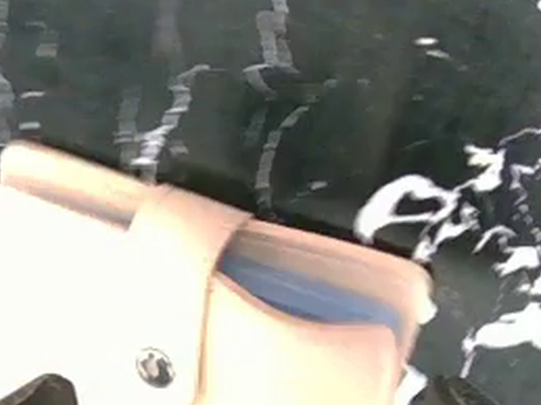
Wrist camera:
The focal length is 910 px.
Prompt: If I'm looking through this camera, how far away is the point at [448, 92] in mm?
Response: about 186 mm

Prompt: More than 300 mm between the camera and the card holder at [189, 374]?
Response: no

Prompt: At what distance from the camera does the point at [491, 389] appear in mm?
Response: about 207 mm

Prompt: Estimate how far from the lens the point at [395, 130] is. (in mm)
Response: about 192 mm

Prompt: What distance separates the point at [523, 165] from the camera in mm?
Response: about 187 mm

